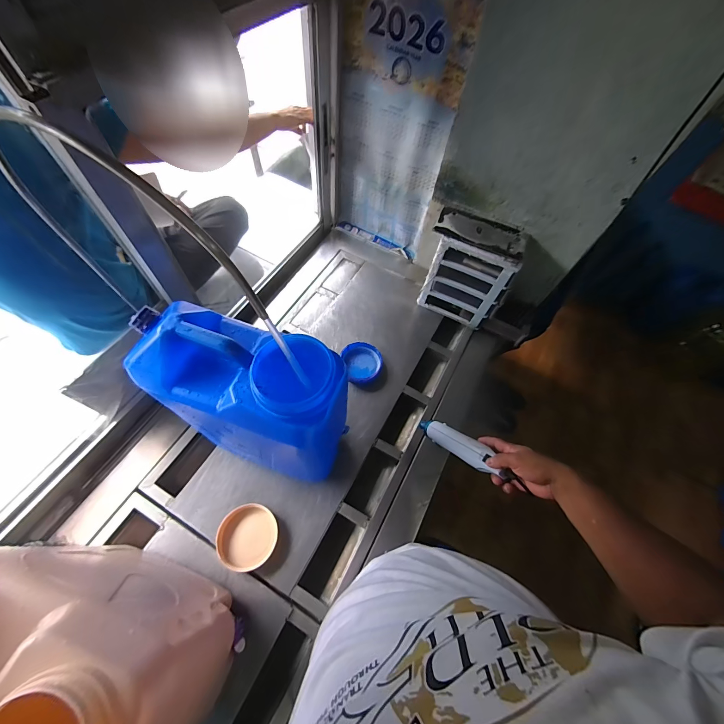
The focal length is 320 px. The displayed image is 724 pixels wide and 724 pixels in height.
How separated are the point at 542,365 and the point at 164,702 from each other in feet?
6.720

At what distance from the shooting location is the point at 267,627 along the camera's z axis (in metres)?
0.651

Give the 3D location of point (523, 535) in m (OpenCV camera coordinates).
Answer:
(0.670, 0.720, 1.328)

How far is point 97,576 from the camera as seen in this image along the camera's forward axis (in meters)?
0.429

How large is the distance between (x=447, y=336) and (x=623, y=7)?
0.750 m

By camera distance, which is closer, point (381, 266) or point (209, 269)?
point (209, 269)

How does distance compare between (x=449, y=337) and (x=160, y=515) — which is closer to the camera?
(x=160, y=515)

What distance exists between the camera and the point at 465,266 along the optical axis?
89.2cm

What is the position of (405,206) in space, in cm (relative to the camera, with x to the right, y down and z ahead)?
(14.3, -51.0, 104.6)

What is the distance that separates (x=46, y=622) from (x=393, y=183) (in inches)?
45.78

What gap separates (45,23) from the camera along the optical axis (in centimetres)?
38.9

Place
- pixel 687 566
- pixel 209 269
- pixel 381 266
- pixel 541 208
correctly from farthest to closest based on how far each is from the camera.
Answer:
pixel 381 266 → pixel 209 269 → pixel 541 208 → pixel 687 566

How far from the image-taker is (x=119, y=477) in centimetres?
76.8

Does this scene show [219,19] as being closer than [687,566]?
No

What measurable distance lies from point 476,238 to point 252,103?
994mm

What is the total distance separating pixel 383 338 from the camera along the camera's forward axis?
996 millimetres

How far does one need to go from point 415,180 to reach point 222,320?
754 millimetres

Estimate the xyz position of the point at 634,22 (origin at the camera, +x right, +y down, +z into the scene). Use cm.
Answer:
(45.6, -56.7, 53.4)

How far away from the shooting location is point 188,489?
0.759 metres

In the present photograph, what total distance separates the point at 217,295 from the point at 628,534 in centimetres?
108.3

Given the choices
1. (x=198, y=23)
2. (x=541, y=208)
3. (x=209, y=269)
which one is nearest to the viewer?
(x=198, y=23)

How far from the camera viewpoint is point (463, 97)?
2.431ft

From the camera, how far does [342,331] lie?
3.308 feet
